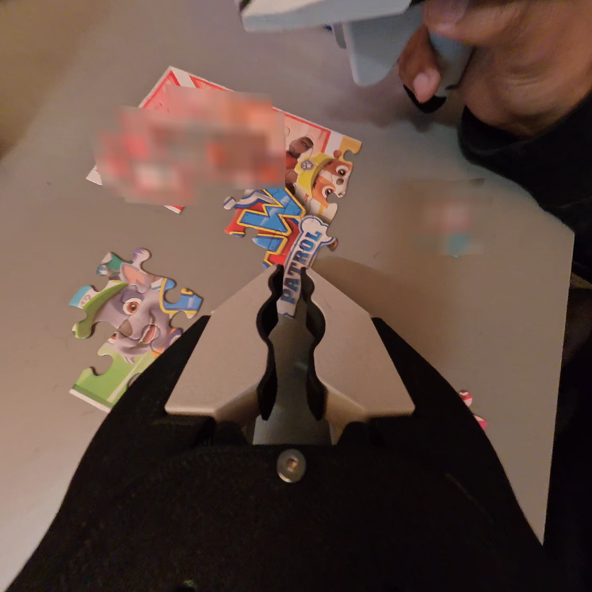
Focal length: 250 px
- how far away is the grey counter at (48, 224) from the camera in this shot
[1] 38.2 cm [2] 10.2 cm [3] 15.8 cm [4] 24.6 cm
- 3
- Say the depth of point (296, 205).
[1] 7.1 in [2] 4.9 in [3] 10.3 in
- 1
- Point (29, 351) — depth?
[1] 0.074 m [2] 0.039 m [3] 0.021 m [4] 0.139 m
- 4
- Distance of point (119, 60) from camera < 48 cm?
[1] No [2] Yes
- 2
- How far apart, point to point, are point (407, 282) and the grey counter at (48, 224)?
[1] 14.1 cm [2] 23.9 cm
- 2
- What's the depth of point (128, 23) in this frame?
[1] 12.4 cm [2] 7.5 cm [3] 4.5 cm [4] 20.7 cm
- 4
